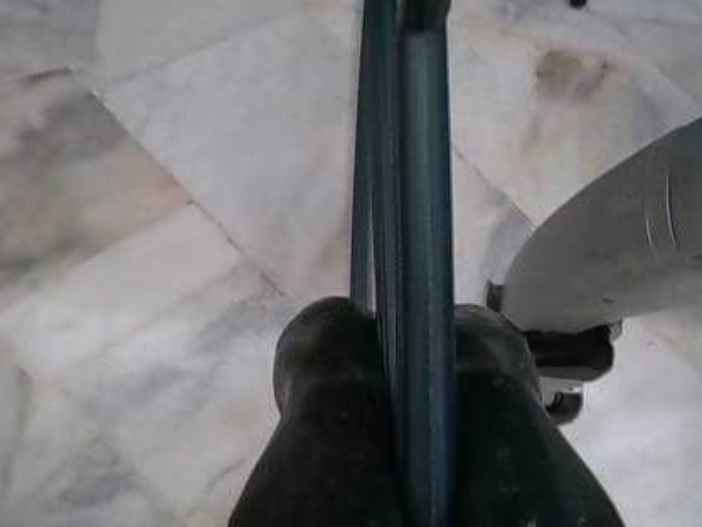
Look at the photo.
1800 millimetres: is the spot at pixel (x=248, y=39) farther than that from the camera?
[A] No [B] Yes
A

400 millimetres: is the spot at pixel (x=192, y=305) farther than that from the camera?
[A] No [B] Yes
B

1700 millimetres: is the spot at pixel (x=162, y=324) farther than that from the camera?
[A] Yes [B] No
B

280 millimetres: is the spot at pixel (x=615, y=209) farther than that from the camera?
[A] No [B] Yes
B

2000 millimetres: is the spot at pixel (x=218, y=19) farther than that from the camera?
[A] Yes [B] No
B

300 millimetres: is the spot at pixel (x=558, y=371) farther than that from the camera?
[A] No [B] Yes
B

